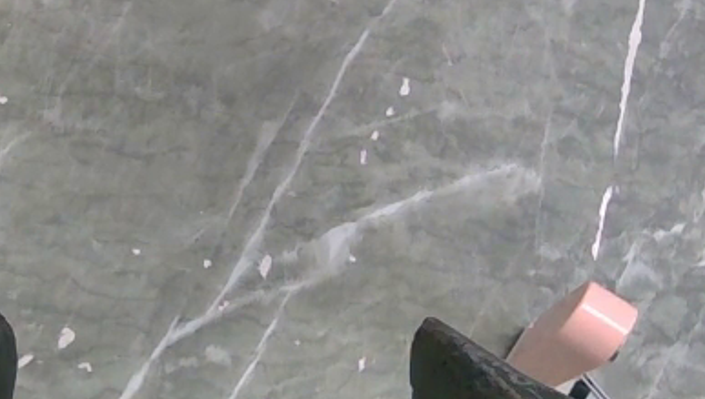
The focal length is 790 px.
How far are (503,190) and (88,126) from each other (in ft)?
0.510

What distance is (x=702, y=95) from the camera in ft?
1.185

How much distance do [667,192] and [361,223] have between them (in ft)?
0.484

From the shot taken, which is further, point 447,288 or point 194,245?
point 447,288

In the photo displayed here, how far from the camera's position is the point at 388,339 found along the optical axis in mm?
276

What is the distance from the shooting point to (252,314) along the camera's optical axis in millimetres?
251

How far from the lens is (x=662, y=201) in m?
0.346

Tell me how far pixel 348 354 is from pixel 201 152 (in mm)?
85

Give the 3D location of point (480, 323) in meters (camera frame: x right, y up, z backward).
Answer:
(0.045, -0.046, -0.296)

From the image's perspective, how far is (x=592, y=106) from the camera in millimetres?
330

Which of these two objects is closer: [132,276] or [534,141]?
[132,276]

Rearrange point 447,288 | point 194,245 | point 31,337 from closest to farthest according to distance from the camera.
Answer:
point 31,337 → point 194,245 → point 447,288

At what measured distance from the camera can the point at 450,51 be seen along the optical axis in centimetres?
29.7

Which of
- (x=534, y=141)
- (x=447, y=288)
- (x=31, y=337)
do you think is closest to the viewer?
(x=31, y=337)

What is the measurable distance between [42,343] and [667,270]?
0.831ft

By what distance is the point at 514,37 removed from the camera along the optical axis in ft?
1.024

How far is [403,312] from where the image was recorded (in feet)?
0.917

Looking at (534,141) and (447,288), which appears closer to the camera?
(447,288)

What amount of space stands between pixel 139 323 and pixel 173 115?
65 mm

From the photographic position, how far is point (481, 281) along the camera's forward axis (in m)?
0.297

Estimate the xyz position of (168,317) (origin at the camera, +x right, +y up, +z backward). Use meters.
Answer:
(-0.057, -0.037, -0.237)

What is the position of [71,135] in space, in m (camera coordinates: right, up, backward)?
(-0.084, 0.019, -0.226)

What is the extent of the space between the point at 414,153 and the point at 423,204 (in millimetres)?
18
